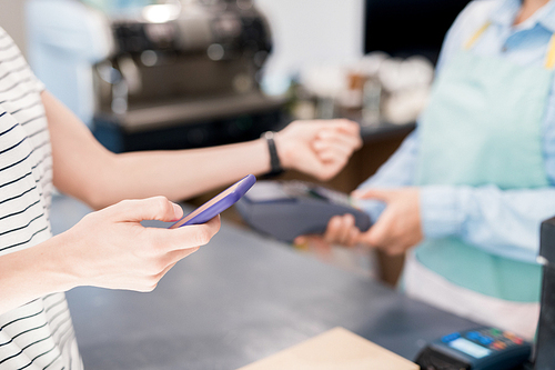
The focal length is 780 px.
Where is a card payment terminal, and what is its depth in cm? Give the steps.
Position in the image: (295, 209)
Opposite edges: (235, 207), (367, 215)
Apparent size = √((367 - 235)² + (215 - 207)²) = 132 px
Real size ≈ 17.7 cm
Depth = focal length × real size / apparent size = 780 × 17.7 / 132 = 104.6 cm
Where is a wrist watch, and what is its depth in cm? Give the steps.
Position in the image: (272, 153)
Opposite edges: (268, 131), (276, 175)
Apparent size = √((276 - 268)² + (175 - 131)²) = 45 px
Real size ≈ 6.1 cm
Depth = focal length × real size / apparent size = 780 × 6.1 / 45 = 105.7 cm
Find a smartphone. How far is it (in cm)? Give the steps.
Position in the image: (218, 203)
Opposite edges: (169, 228), (255, 179)
Apparent size = √((255 - 169)² + (228 - 179)²) = 99 px
Real size ≈ 9.4 cm
Depth = focal length × real size / apparent size = 780 × 9.4 / 99 = 74.1 cm
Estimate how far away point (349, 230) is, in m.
1.083
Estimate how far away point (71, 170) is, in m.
0.960
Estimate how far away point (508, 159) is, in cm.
109.6
